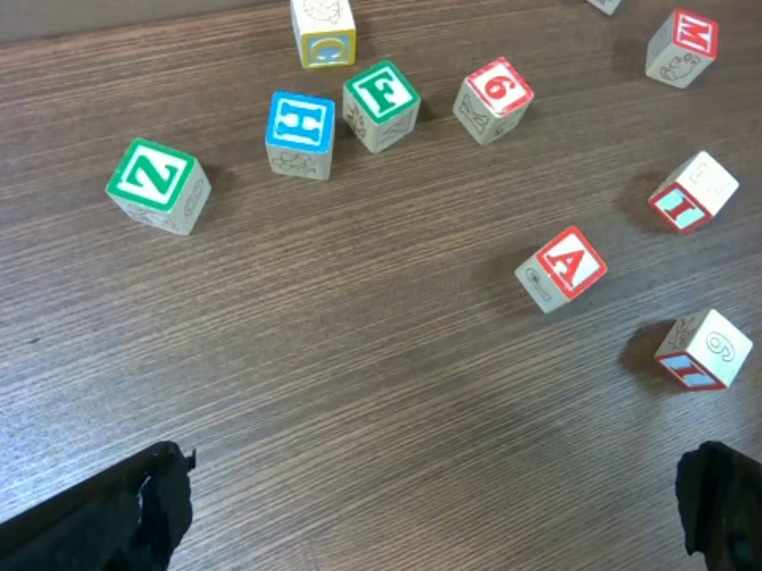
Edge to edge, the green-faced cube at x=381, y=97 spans 3.9 centimetres.
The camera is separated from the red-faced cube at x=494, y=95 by 27.2 centimetres.
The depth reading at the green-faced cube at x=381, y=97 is 25.8 centimetres.
